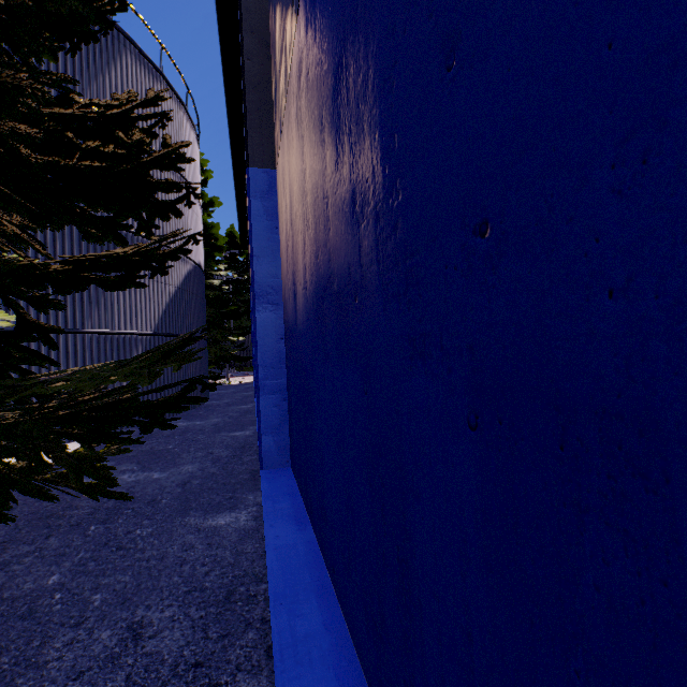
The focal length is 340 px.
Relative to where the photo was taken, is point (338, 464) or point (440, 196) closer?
point (440, 196)

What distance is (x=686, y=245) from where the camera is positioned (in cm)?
44

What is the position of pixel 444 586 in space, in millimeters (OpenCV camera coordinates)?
(315, 756, 1067)

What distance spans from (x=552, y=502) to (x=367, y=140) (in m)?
1.54

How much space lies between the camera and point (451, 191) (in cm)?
94

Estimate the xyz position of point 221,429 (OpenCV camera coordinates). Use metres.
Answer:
(-3.24, 2.30, 9.14)

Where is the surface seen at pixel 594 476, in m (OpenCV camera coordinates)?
(0.42, 0.22, 0.58)

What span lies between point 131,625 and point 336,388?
7.67ft

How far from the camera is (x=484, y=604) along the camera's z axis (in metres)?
0.88

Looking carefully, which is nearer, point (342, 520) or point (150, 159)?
point (342, 520)

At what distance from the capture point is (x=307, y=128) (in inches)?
116

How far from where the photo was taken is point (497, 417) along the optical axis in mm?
803

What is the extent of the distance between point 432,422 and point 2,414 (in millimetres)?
1981

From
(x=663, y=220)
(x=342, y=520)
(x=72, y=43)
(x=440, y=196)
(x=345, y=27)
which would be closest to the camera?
(x=663, y=220)

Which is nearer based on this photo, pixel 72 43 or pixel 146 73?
pixel 72 43

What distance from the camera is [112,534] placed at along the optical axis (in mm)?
3889

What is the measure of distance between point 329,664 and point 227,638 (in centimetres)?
78

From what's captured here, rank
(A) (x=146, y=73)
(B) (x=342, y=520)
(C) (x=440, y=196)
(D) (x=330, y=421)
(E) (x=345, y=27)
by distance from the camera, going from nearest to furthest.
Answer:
(C) (x=440, y=196) < (E) (x=345, y=27) < (B) (x=342, y=520) < (D) (x=330, y=421) < (A) (x=146, y=73)

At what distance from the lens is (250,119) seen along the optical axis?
18.9 feet

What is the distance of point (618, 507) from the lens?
542 millimetres

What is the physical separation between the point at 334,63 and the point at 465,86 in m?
1.59

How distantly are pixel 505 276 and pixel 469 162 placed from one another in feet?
1.06

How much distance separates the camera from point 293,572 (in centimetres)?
297
